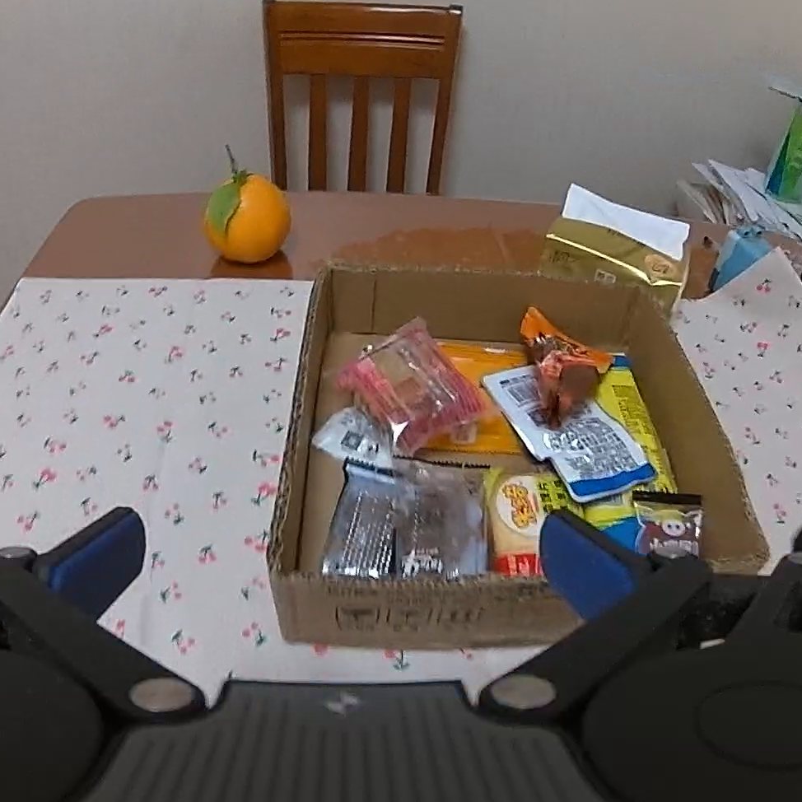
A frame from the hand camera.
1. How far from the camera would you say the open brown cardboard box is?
0.26 metres.
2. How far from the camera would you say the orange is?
0.52 metres.
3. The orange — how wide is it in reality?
0.08 metres.
